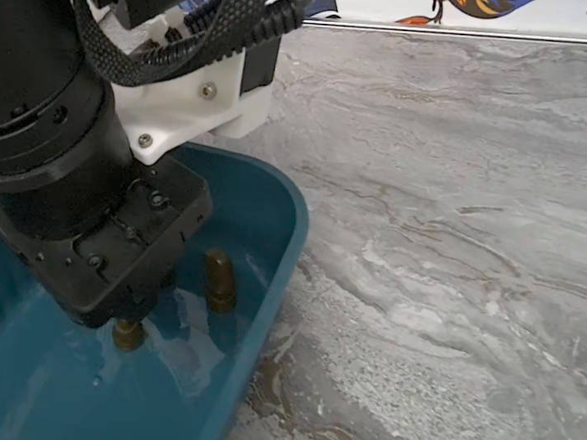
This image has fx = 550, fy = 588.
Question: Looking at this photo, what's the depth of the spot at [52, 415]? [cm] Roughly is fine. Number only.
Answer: 27

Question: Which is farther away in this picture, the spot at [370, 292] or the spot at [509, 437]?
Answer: spot at [370, 292]

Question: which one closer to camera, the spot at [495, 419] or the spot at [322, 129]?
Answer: spot at [495, 419]

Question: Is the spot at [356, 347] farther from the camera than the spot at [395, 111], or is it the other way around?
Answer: spot at [395, 111]

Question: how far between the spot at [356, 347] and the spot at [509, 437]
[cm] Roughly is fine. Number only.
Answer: 7

